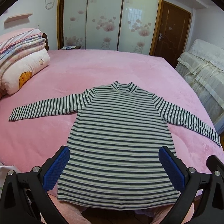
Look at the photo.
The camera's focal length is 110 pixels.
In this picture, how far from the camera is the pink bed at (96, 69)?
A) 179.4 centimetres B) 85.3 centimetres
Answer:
B) 85.3 centimetres
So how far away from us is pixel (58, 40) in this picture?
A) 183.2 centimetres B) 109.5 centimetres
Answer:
A) 183.2 centimetres
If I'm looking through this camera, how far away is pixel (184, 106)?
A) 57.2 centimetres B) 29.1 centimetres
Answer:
A) 57.2 centimetres
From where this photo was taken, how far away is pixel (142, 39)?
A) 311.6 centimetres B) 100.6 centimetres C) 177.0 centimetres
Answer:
C) 177.0 centimetres
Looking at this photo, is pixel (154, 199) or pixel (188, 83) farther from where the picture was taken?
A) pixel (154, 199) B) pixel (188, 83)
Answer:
B) pixel (188, 83)
